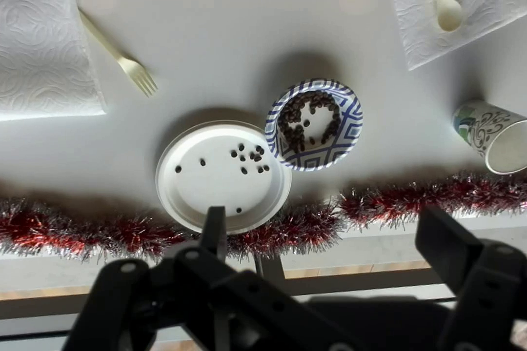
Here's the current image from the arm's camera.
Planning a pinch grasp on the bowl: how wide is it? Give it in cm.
Roughly 14.8 cm.
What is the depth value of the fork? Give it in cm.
Roughly 49.1 cm.
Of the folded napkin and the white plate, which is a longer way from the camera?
The white plate.
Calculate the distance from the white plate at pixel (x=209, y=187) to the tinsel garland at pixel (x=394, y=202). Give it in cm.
Roughly 33.4 cm.
